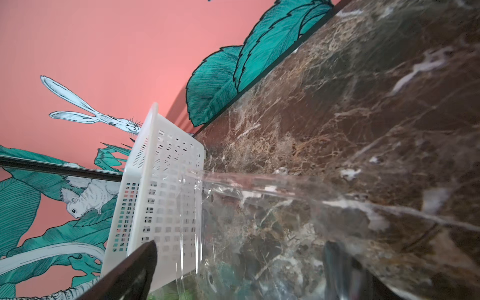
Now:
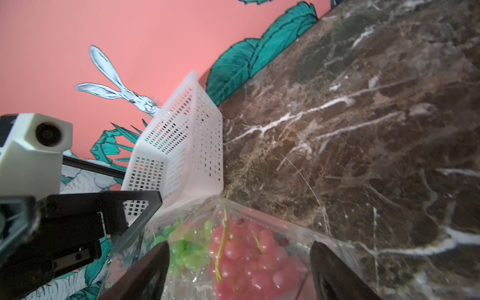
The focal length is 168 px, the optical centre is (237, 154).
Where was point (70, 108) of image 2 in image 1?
[56, 133]
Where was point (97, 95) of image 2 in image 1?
[74, 121]
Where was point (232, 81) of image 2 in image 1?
[217, 97]
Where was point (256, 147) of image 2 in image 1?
[235, 220]
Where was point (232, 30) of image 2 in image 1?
[201, 39]
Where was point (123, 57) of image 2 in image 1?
[81, 84]
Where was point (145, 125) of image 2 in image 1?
[136, 143]
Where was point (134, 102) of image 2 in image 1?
[115, 124]
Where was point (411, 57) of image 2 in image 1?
out of view
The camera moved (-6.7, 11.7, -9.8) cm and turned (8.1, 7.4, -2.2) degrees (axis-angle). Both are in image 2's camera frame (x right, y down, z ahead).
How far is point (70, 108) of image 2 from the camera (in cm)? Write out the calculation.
Match in image 1: (56, 133)
Lens distortion: small
With the camera's turn undone = (56, 133) rotated by (-8.1, -7.4, 2.2) degrees = (5, 147)
Disparity in x = 5 − 70 = -65 px
Pixels from centre = 5 − 237 = -232 px
Depth = (focal length × move right − pixels from centre × move ahead) ÷ disparity = (168 × (-6.7) − (-232) × (-9.8)) ÷ (-65) = (-1125.6 − 2273.6) ÷ (-65) = -3399.2 ÷ (-65) = 52.3 cm
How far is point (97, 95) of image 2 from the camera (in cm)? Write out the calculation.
Match in image 1: (74, 121)
Lens distortion: small
With the camera's turn undone = (74, 121) rotated by (-8.1, -7.4, 2.2) degrees = (31, 135)
Disparity in x = 31 − 97 = -66 px
Pixels from centre = 31 − 237 = -206 px
Depth = (focal length × move right − pixels from centre × move ahead) ÷ disparity = (168 × (-6.7) − (-206) × (-9.8)) ÷ (-66) = (-1125.6 − 2018.8) ÷ (-66) = -3144.4 ÷ (-66) = 47.6 cm
